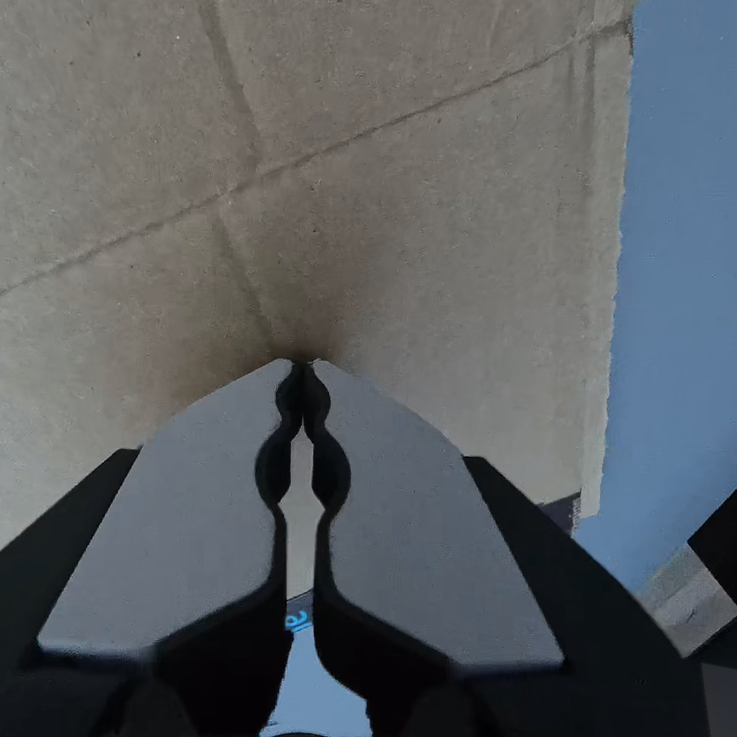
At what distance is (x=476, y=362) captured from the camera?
0.17 metres

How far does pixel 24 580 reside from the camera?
64 mm

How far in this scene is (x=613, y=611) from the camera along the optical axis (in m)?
0.07

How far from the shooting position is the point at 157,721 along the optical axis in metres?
0.05

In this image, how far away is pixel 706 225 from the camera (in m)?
0.17

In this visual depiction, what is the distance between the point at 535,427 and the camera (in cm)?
19.8

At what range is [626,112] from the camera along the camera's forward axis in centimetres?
14.2

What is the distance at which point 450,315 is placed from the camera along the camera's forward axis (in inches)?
6.34

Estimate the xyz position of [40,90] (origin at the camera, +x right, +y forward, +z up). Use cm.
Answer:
(-6.4, 10.3, 5.3)

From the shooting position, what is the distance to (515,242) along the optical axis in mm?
153
